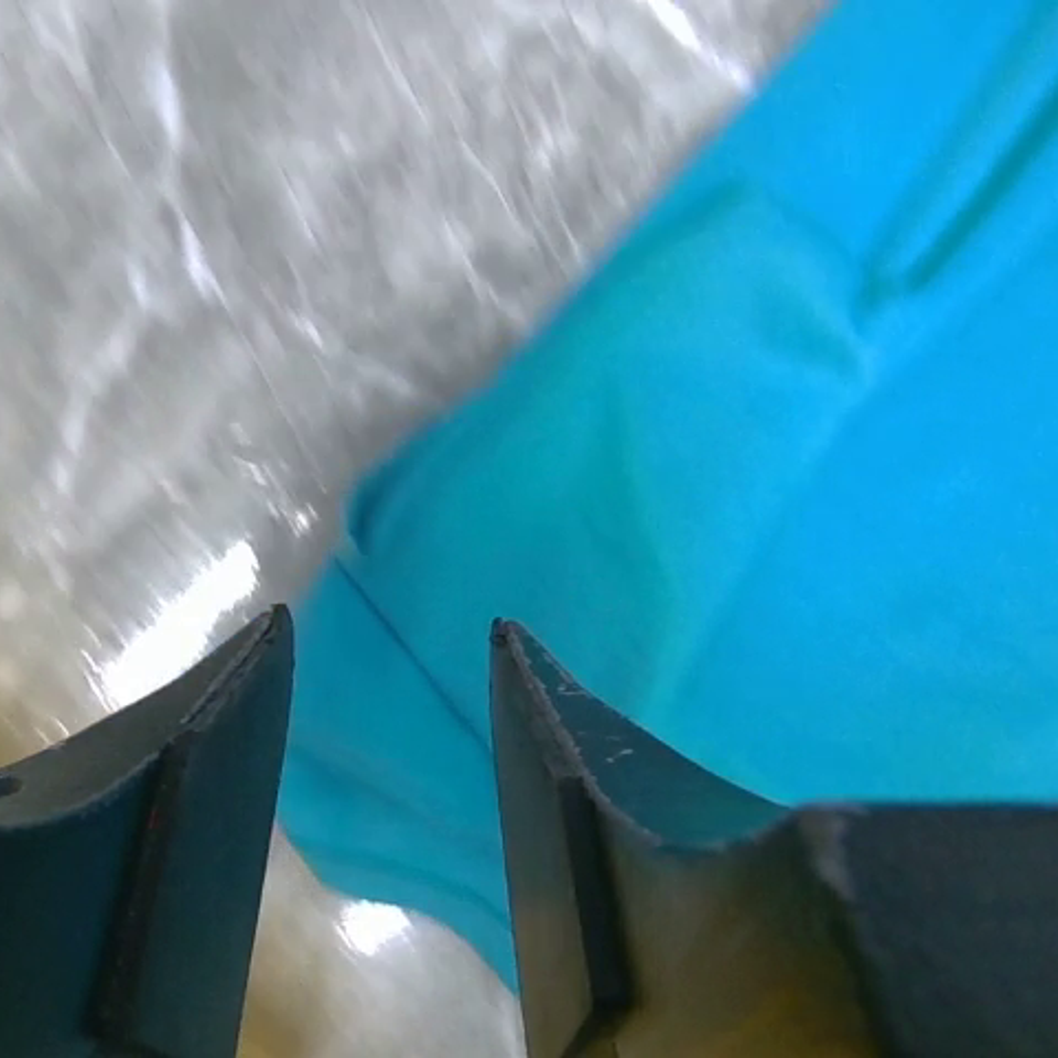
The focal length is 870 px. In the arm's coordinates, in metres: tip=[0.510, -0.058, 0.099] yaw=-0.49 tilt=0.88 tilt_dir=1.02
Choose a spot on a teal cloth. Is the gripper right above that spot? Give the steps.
Teal cloth: at (796, 486)
Going straight down, the gripper lands at: (381, 598)
Error right in the image ≈ 0.115 m
Error up in the image ≈ 0.032 m
Image right, in the arm's axes = (cos(yaw), sin(yaw)) = (cos(-0.49), sin(-0.49)) = (0.882, -0.471)
Image up, in the arm's axes = (-sin(yaw), cos(yaw)) = (0.471, 0.882)
Move = error right * image right + error up * image up = 0.115 * (0.882, -0.471) + 0.032 * (0.471, 0.882) = (0.117, -0.026) m
Target = tip + move = (0.510, -0.058) + (0.117, -0.026) = (0.627, -0.084) m
Distance to move = sqrt(0.117^2 + (-0.026)^2) = 0.120 m
Lined up (within 0.02 m)? 0.120 >= 0.02, so no
